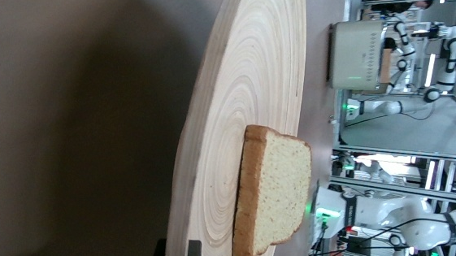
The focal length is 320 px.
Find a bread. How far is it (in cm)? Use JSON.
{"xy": [275, 162], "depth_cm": 26.0}
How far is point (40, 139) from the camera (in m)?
0.14
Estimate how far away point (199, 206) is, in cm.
18.5
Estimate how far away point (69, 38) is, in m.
0.15
